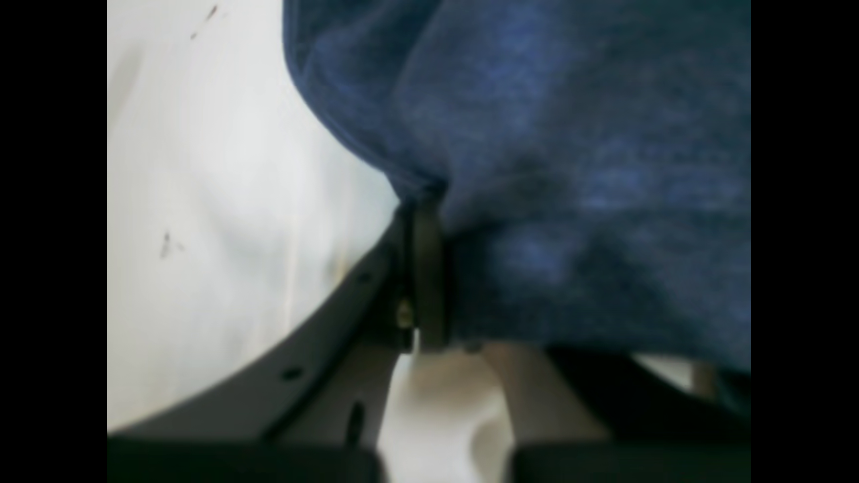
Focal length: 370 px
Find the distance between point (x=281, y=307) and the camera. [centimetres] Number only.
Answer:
15.8
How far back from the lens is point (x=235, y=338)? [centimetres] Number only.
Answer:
17.0
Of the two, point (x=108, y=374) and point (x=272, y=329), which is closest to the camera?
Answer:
point (x=272, y=329)
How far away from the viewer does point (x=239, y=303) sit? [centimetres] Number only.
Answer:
17.0
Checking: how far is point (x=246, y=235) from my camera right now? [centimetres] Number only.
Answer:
16.9
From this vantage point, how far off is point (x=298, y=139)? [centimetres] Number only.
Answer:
16.3
